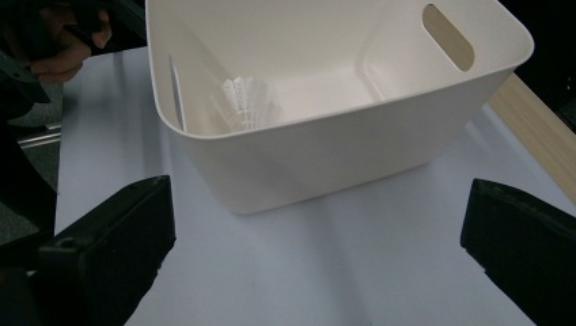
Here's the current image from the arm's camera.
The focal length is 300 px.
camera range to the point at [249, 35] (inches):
12.6
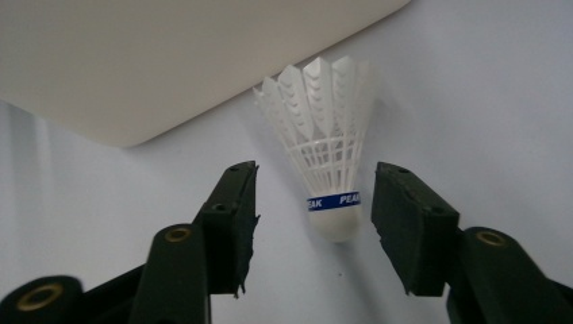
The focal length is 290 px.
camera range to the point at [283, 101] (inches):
6.0
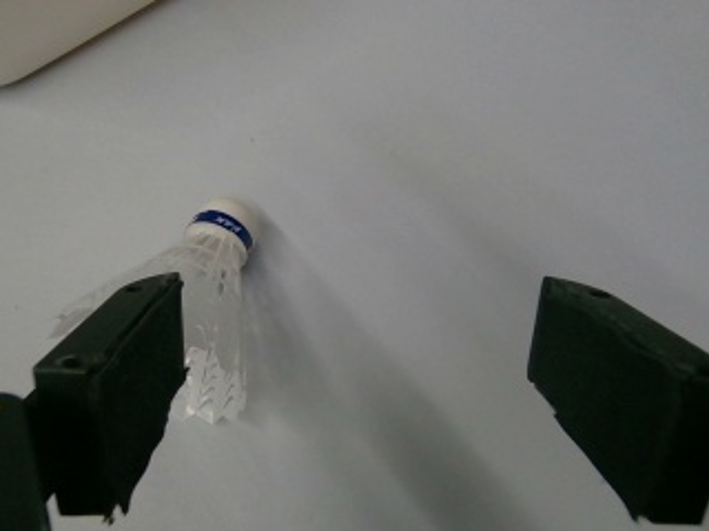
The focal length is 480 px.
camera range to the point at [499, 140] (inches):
8.4
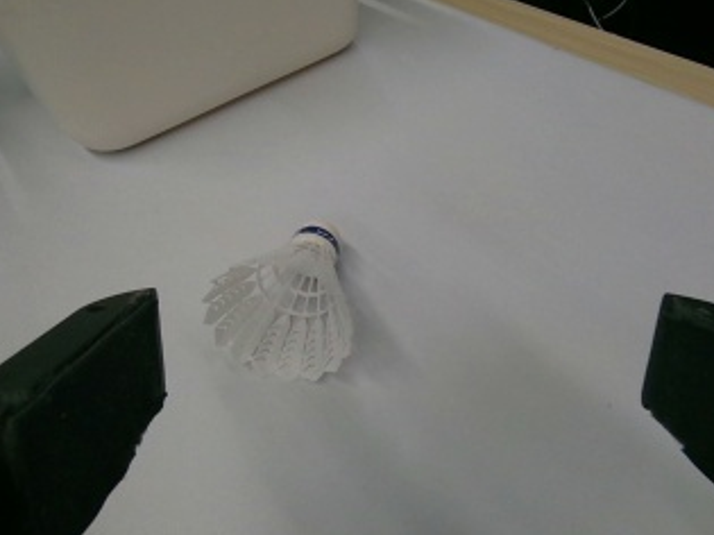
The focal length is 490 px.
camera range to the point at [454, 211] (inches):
11.1
